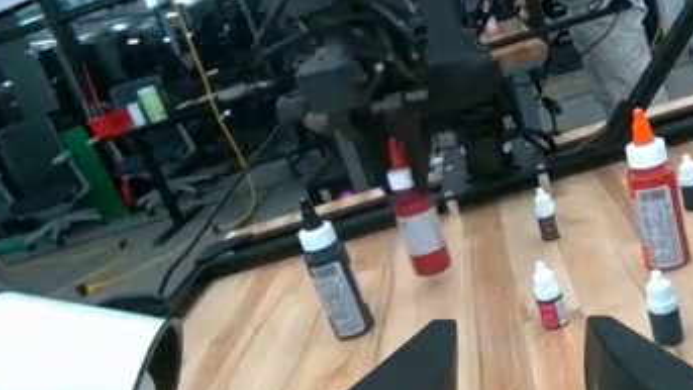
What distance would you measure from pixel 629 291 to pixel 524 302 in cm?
8.1

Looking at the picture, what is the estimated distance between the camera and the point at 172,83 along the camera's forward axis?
402.7 cm

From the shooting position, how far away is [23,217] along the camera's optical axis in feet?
13.355

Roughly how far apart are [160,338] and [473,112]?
1.445ft

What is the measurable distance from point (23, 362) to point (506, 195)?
51.0cm

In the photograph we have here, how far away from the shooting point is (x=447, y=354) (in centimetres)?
8.8

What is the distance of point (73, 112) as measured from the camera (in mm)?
4163

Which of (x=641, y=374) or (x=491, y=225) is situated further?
(x=491, y=225)

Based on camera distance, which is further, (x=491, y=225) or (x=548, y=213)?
(x=491, y=225)

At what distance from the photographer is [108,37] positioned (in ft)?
13.229

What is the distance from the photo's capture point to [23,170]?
4.009 m

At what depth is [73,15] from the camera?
402.7cm

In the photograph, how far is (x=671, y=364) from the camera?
7.7 centimetres

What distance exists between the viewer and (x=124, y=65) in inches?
159.26

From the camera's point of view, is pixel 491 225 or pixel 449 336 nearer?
pixel 449 336

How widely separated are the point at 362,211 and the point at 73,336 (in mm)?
467

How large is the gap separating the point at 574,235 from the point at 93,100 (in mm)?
3929

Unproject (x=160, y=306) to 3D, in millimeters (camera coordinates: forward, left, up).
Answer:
(713, 187, -116)

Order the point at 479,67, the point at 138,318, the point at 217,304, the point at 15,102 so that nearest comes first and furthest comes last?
the point at 138,318 < the point at 479,67 < the point at 217,304 < the point at 15,102

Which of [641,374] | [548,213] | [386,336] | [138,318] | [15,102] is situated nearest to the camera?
[641,374]

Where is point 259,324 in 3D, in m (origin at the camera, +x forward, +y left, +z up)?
(0.637, 0.079, -0.123)

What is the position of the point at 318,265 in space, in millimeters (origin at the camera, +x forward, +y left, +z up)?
(524, 20, -56)

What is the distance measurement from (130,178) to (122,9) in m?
0.947
